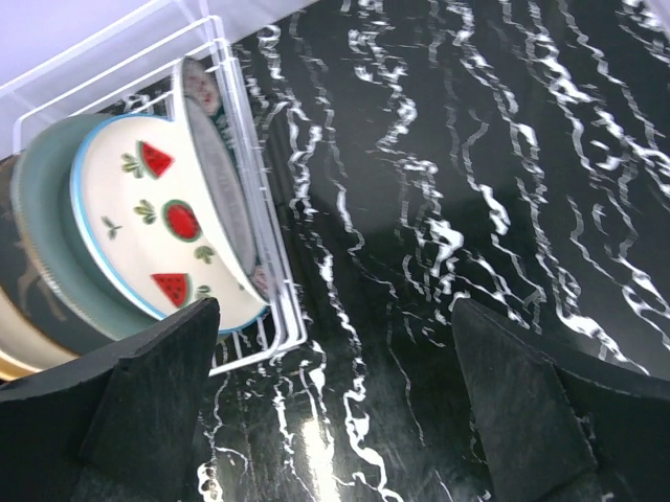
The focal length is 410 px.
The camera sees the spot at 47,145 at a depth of 29.5 centimeters.
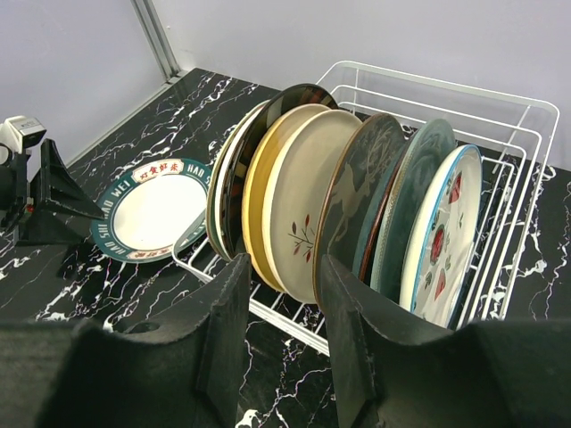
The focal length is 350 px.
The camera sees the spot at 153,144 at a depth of 65.6 centimeters.
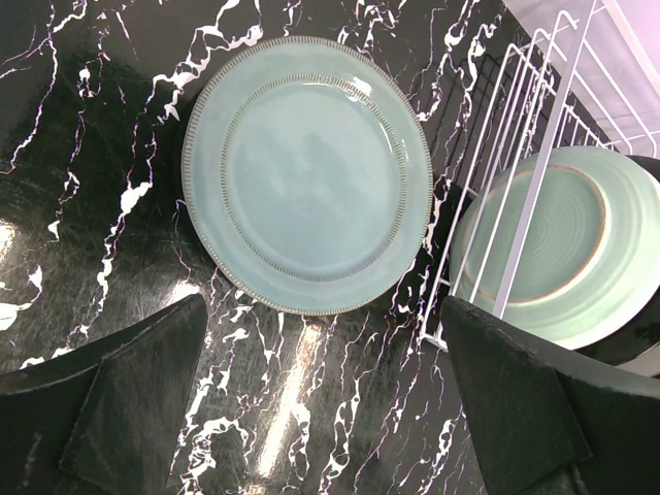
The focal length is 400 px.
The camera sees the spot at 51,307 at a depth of 26.6 centimeters.
